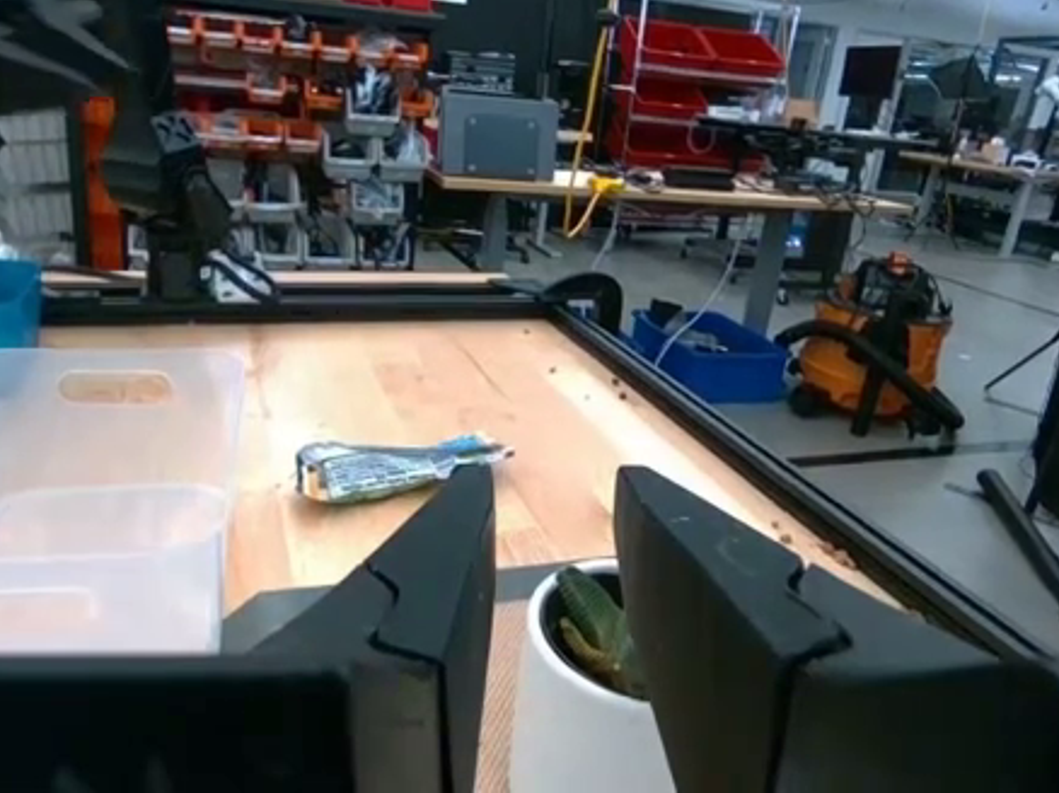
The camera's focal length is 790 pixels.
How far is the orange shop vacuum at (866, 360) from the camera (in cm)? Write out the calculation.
Real span ≈ 53.1 cm
Edges: (857, 268), (873, 419)
Apparent span = √((873 - 857)² + (419 - 268)²) = 152 px
Distance from the camera = focal length · real span / apparent span = 790 · 53.1 / 152 = 276.0 cm
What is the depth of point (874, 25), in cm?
503.3
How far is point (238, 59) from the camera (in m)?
2.205
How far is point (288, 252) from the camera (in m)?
2.420
